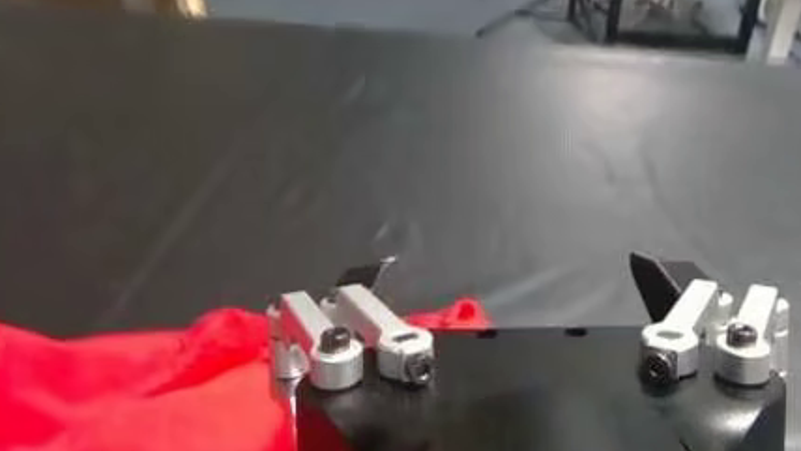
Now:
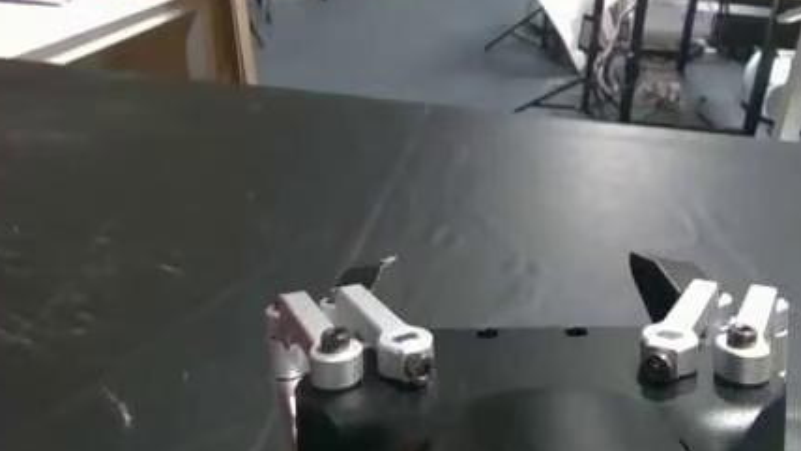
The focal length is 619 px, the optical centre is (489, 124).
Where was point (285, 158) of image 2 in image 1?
[136, 99]
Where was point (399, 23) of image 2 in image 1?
out of view
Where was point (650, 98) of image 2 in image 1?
[642, 4]
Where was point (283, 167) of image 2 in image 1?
[131, 111]
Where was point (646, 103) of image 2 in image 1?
[638, 10]
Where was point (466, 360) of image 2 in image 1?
on the gripper
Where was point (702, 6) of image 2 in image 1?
out of view
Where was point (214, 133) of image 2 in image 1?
[60, 71]
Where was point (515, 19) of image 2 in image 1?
out of view
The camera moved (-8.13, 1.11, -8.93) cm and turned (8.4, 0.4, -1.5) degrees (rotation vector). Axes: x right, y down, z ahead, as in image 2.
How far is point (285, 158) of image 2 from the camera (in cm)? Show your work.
Match in image 1: (136, 99)
Lens distortion: small
Without the rotation = (136, 99) rotated by (-8.4, -0.4, 1.5) degrees = (128, 181)
Parallax in x = 128 - 285 = -157 px
Pixels from centre = 128 - 489 = -361 px
Depth = (focal length * move right - pixels from centre * move ahead) / parallax = (619 * (-8.13) - (-361) * (-8.93)) / (-157) = (-5032.47 - 3223.73) / (-157) = -8256.2 / (-157) = 52.6 cm
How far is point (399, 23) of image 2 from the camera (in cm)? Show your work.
Match in image 1: out of view, so can't triangulate
Depth ~ 381.4 cm
